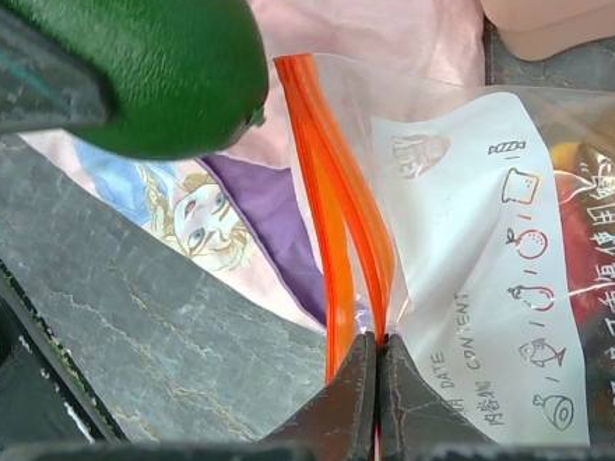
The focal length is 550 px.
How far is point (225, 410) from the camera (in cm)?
32.1
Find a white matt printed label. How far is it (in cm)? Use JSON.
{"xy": [464, 187], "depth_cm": 15.9}
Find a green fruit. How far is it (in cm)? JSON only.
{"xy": [154, 13], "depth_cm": 13.3}
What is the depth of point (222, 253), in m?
0.330
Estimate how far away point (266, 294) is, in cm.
31.2
